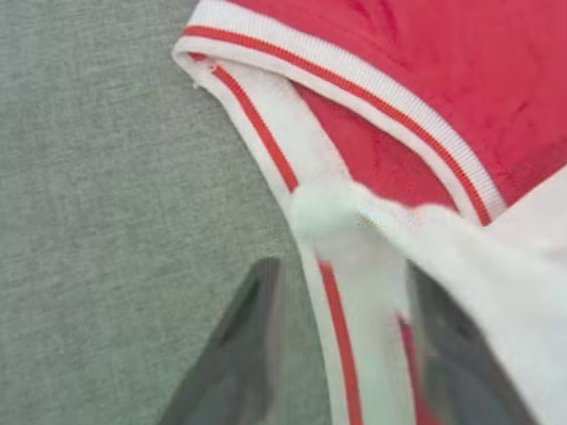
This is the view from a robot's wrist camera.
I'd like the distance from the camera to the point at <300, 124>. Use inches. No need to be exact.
6 inches
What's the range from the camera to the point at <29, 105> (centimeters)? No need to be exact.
17 centimeters
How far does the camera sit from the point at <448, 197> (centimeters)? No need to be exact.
15 centimeters
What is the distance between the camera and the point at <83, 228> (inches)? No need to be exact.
6 inches
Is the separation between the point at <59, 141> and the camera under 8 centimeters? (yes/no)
No
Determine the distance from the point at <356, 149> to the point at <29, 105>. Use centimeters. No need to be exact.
11 centimeters
